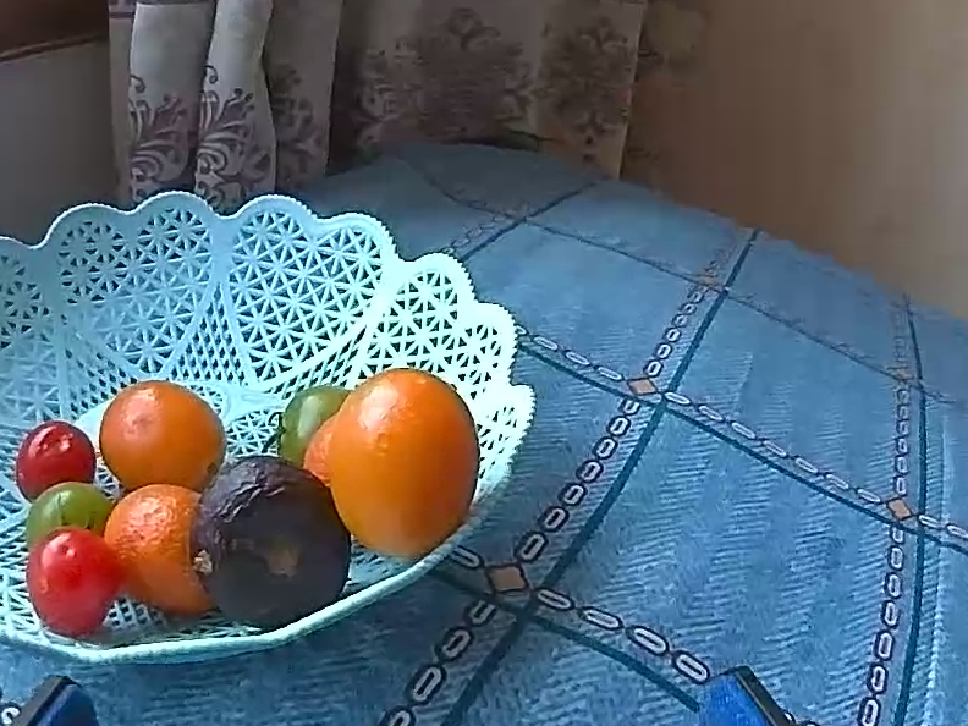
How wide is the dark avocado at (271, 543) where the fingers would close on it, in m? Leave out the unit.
0.036
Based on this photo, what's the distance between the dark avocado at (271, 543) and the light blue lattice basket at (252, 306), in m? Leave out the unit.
0.152
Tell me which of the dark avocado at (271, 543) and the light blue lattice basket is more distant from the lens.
light blue lattice basket
